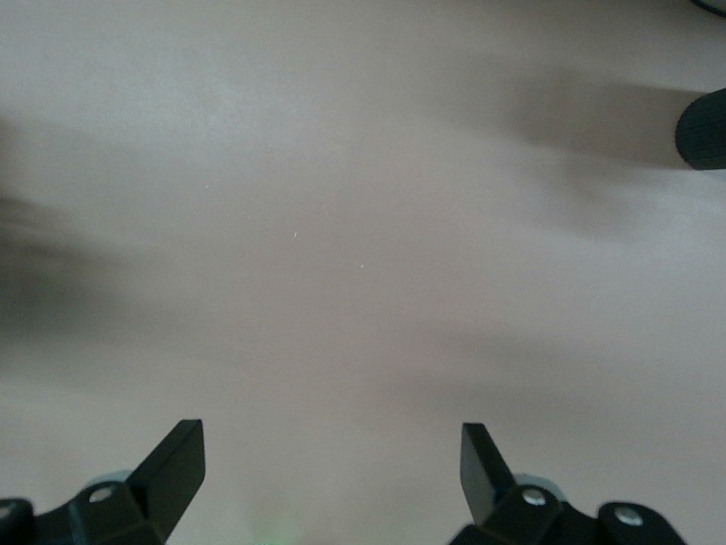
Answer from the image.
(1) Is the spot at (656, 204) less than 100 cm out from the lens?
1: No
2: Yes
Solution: 2
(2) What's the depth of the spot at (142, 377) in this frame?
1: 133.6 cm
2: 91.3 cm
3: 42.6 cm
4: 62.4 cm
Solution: 4
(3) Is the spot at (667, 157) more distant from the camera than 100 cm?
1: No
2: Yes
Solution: 1
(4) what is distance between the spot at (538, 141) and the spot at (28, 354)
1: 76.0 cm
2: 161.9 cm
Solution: 1
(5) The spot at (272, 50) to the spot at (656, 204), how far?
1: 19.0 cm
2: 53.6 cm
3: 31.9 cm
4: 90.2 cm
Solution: 2
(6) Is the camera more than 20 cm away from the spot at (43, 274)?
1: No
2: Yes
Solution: 2
